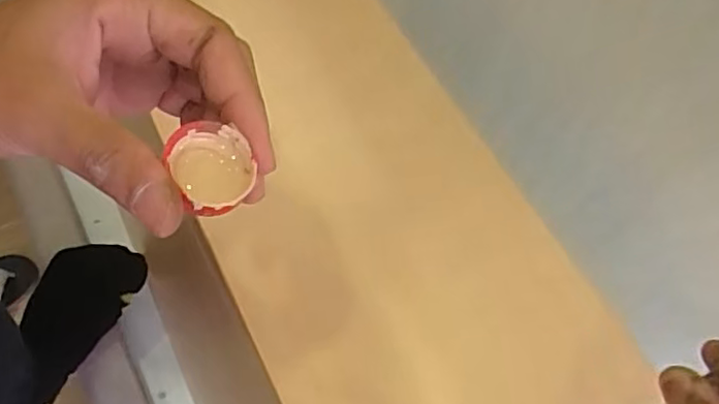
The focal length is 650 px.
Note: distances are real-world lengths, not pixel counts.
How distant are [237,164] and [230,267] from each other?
14.9 cm

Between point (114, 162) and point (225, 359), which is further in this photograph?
point (225, 359)

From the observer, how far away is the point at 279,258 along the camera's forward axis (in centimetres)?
36.0

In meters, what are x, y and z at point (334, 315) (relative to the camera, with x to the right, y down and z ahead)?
(-0.016, 0.060, 0.357)

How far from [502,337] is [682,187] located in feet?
0.40

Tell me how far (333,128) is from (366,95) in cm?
3.7

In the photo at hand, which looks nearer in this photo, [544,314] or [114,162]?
[114,162]

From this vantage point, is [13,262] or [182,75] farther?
[13,262]

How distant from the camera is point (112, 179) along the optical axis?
0.613 feet

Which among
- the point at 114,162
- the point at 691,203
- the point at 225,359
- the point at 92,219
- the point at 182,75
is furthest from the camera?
the point at 92,219

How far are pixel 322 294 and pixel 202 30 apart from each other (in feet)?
0.62

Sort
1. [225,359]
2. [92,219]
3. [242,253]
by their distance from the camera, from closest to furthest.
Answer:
1. [242,253]
2. [225,359]
3. [92,219]

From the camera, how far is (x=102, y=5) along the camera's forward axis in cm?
20.1

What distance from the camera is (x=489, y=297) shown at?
14.93 inches

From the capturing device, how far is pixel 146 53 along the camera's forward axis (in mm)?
216

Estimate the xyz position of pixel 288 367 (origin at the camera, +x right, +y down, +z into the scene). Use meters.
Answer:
(-0.038, 0.084, 0.338)

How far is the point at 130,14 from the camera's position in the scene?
201 millimetres

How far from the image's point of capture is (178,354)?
0.69 meters

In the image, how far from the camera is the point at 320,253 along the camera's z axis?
14.59 inches

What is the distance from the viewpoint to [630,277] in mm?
428

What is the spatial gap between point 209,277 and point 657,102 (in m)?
0.43

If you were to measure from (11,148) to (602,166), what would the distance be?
0.34 m

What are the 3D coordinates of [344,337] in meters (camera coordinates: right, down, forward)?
(-0.011, 0.070, 0.352)
